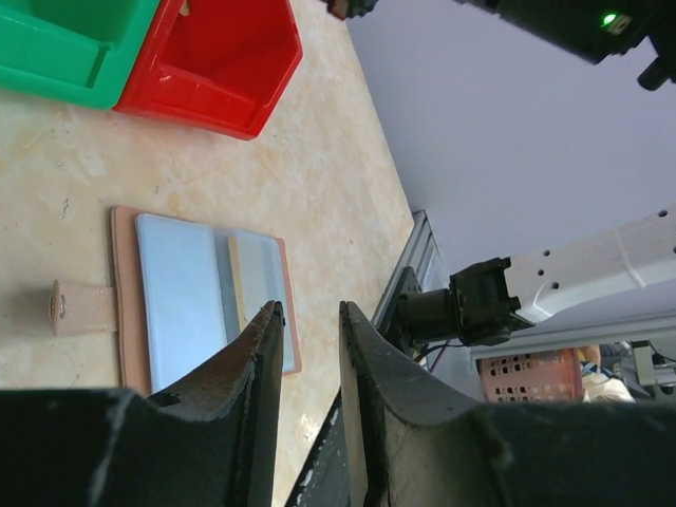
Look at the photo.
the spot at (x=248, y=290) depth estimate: 295 millimetres
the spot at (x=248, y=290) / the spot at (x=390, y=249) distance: 361 millimetres
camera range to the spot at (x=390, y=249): 631 millimetres
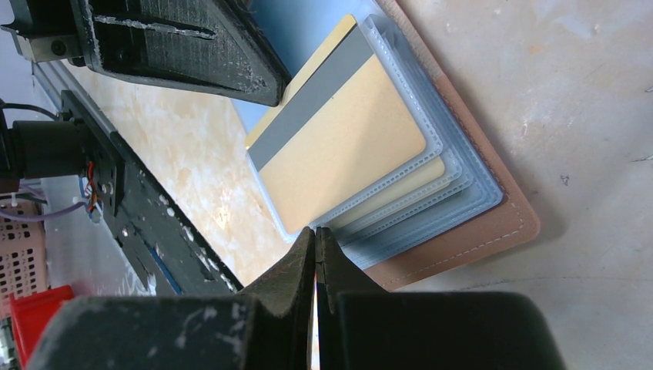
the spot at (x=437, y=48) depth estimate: 116 millimetres
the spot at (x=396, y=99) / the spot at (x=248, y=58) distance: 65 millimetres
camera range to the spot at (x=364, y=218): 128 millimetres
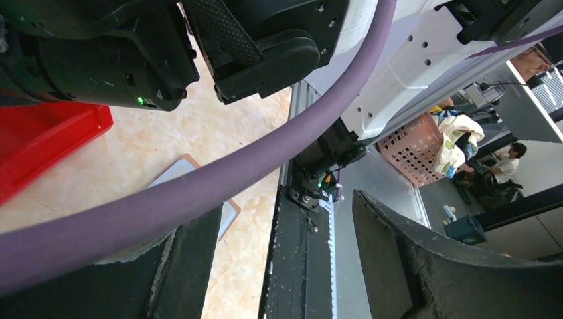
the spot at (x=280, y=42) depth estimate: 134 millimetres
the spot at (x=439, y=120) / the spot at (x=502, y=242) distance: 4153 millimetres
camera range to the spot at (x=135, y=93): 133 millimetres
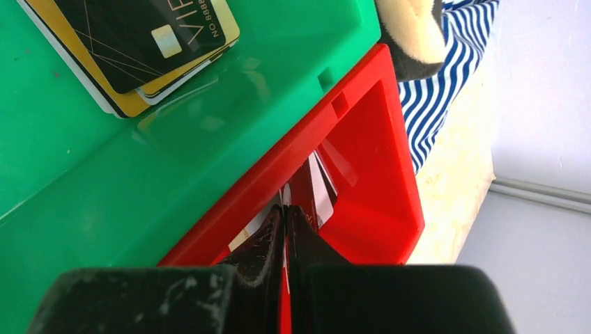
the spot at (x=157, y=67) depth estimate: 120 millimetres
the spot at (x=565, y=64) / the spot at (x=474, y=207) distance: 254 millimetres
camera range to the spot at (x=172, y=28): 119 millimetres
